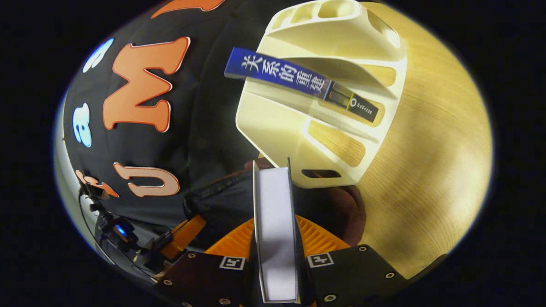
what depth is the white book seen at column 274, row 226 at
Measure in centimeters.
10.2cm
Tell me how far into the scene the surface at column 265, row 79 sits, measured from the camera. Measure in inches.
5.0in
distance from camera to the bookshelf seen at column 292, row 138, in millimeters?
366mm
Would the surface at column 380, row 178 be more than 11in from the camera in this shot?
No
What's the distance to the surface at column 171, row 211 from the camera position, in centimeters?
65.4cm
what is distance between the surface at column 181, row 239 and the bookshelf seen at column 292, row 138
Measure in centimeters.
34.1cm
